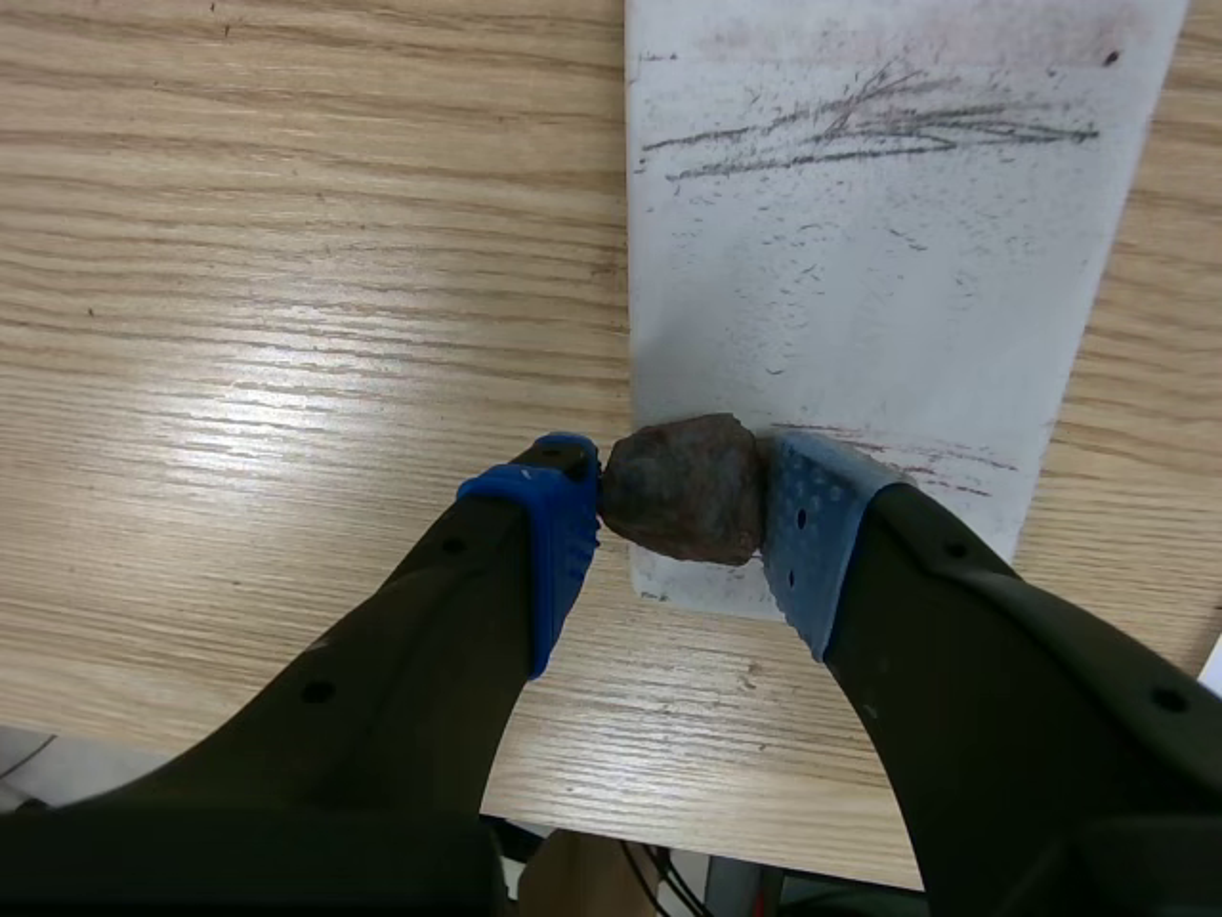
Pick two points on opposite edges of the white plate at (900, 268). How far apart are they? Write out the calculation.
Real size: about 6.0 cm
Opposite edges: (629, 279), (1098, 279)
Size in the image = 1098 - 629 = 469 px
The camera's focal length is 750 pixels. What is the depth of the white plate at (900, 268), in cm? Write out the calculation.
Depth = focal length * real size / size in the image = 750 * 6.0 / 469 = 9.6 cm
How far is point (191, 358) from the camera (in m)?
0.143
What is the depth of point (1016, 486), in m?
0.110
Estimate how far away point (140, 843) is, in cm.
5.0
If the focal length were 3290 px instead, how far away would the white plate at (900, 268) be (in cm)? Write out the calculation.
Depth = focal length * real size / size in the image = 3290 * 6.0 / 469 = 42.1 cm
